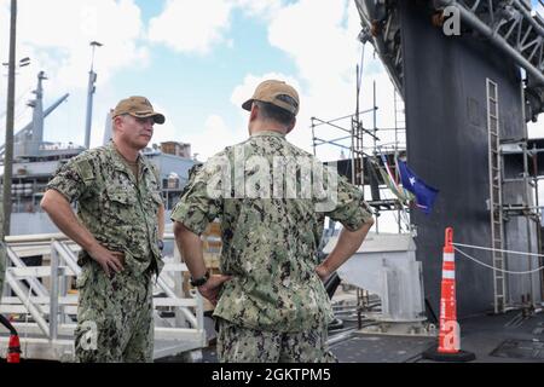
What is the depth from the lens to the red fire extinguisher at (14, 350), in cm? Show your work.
Edges: (15, 335), (13, 362)
Real size across the view: about 17.2 cm
Size in pixels = sqrt((15 - 13)^2 + (362 - 335)^2) = 27 px
Focal length: about 530 px
Depth = focal length * real size / size in pixels = 530 * 17.2 / 27 = 337.6 cm
